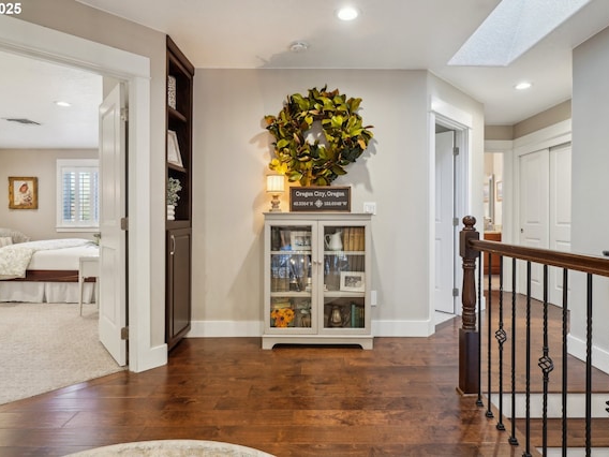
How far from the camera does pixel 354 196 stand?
11.1 feet

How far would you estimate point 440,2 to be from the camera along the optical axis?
7.67 ft

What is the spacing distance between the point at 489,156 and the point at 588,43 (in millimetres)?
5433

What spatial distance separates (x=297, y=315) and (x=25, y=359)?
2.08 m

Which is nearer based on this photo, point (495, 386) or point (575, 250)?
point (495, 386)

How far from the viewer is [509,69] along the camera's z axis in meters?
3.33

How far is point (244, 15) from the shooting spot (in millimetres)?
2497

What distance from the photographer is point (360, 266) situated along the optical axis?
3122 millimetres

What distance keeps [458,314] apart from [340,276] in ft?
5.89

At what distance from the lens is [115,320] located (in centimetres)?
278

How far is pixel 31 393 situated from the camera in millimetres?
2341

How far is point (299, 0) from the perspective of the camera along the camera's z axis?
2.33 meters

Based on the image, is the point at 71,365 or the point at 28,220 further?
the point at 28,220

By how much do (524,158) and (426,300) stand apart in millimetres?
2943

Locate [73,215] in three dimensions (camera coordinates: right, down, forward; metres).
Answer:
(-4.53, -0.26, 7.44)

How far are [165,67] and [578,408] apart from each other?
3.65 meters

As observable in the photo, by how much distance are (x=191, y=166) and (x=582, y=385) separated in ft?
11.1

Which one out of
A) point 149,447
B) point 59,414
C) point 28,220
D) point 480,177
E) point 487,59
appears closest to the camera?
point 149,447

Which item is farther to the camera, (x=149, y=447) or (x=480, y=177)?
(x=480, y=177)

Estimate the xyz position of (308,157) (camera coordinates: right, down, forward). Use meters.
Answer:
(0.03, -0.62, 3.26)

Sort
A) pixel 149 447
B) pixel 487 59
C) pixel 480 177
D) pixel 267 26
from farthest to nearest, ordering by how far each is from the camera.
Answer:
1. pixel 480 177
2. pixel 487 59
3. pixel 267 26
4. pixel 149 447

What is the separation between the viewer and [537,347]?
10.1 feet

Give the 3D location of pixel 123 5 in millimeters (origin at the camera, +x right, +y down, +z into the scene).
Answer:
(-1146, -1414, 2400)
